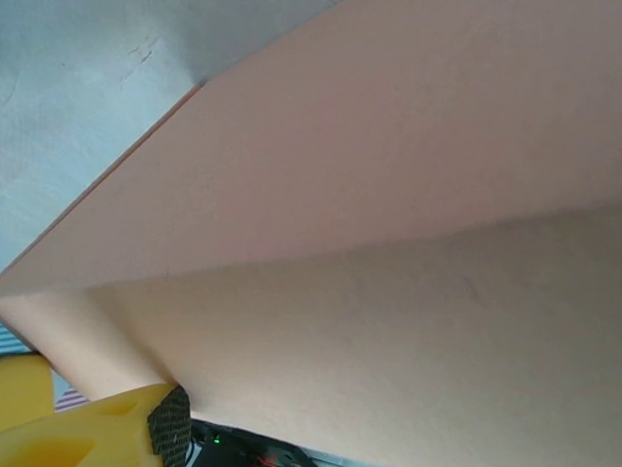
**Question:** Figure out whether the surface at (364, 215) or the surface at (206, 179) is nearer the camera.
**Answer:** the surface at (364, 215)

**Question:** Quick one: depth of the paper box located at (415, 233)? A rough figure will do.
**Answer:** roughly 44mm

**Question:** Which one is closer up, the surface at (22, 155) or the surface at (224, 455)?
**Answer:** the surface at (22, 155)

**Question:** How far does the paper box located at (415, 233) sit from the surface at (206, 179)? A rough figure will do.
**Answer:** roughly 52mm

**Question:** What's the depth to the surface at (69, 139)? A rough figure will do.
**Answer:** roughly 245mm

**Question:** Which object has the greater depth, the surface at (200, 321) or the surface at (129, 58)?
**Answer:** the surface at (129, 58)

